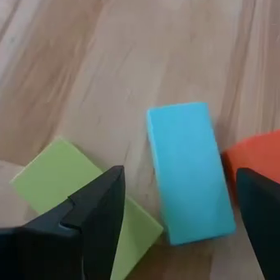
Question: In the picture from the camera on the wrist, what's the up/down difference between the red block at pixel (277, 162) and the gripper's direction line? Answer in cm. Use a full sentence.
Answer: In the eye-in-hand camera, the up/down gap between the gripper's aim and the red block at pixel (277, 162) is 0.8 centimeters up.

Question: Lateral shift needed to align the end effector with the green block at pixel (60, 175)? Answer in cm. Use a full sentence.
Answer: The horizontal offset in the image from the tool tip to the green block at pixel (60, 175) is 5.4 centimeters to the left.

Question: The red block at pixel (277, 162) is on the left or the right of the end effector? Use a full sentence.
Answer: Relative to the gripper, the red block at pixel (277, 162) is on the right.

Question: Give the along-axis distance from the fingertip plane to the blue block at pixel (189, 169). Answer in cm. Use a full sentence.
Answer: Along where the gripper points, the separation between its tips and the blue block at pixel (189, 169) is 0.9 centimeters.

